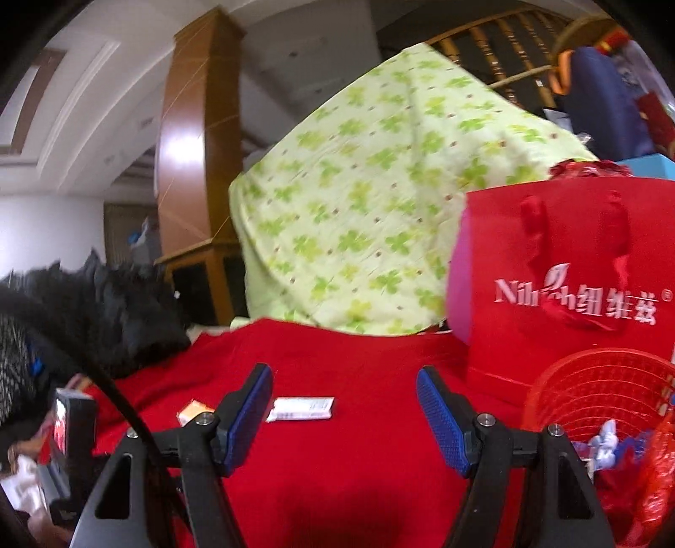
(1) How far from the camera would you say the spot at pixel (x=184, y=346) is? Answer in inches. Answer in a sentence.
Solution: The range from the camera to the spot at pixel (x=184, y=346) is 30.2 inches.
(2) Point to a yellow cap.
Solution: I can't answer that: there isn't a yellow cap in the photo.
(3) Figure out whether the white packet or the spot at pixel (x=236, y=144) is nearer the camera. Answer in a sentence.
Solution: Looking at the spot at pixel (x=236, y=144) and the white packet, what sits nearer the lens is the white packet.
